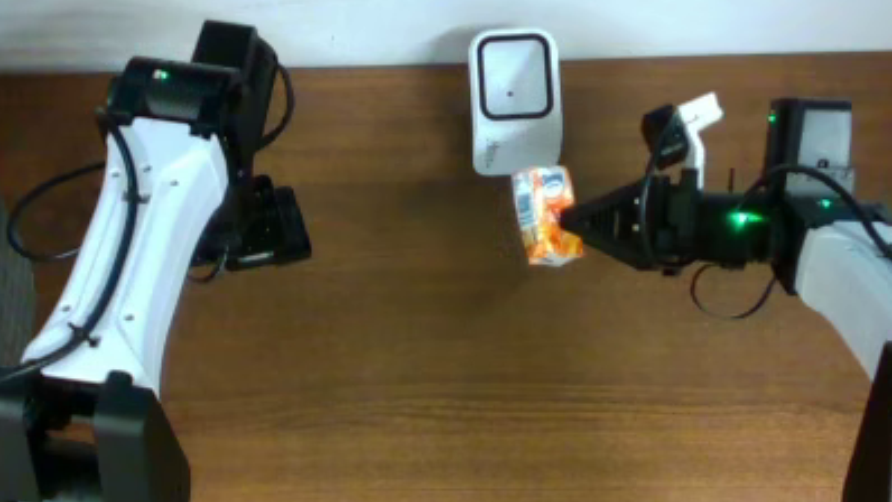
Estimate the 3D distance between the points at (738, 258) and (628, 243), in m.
0.087
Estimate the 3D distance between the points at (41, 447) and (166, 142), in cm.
19.1
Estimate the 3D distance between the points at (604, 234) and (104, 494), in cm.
45.6
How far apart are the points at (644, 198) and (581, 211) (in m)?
0.051
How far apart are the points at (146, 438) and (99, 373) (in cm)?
4.3
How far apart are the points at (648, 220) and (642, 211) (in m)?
0.009
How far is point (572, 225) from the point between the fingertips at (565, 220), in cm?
0.8
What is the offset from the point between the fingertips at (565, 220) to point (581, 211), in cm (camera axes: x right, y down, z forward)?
1.2, -0.6, -0.6
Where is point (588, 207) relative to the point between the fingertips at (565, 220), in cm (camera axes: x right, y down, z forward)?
1.7, -1.0, -0.8
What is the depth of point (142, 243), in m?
0.570
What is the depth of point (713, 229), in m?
0.792
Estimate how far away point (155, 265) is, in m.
0.567
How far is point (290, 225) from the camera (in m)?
0.831
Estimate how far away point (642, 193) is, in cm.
81.0
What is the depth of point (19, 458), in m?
0.534
